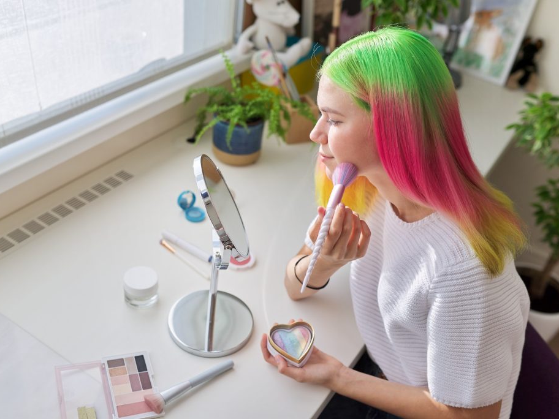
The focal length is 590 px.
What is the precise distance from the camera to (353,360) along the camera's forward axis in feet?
3.56

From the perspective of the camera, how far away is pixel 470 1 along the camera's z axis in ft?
6.63

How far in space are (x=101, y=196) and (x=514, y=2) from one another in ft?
5.12

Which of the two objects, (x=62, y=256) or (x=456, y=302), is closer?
(x=456, y=302)

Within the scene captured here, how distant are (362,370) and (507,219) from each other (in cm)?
45

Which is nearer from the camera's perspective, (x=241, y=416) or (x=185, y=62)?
(x=241, y=416)

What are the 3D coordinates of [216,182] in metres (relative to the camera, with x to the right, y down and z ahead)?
(-0.10, -0.04, 0.92)

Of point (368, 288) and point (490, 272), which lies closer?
point (490, 272)

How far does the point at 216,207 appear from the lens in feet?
2.85

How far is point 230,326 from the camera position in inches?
42.9

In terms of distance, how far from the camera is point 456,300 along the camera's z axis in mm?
905

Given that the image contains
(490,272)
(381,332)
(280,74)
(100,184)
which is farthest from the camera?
(280,74)

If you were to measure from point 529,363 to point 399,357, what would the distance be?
25 centimetres

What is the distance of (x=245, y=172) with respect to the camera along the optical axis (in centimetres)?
156

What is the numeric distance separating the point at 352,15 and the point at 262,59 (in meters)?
0.47

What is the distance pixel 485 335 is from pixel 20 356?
76cm

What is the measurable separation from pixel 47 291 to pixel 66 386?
0.23m

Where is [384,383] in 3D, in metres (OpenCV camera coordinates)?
(0.18, 0.30, 1.02)

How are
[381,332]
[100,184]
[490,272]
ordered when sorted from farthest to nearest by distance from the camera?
[100,184], [381,332], [490,272]

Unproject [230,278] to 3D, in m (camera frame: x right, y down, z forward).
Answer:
(-0.10, 0.14, 1.21)

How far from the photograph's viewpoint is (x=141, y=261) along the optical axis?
4.00 ft

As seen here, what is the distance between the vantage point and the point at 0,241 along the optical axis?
121 cm

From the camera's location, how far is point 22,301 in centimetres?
108
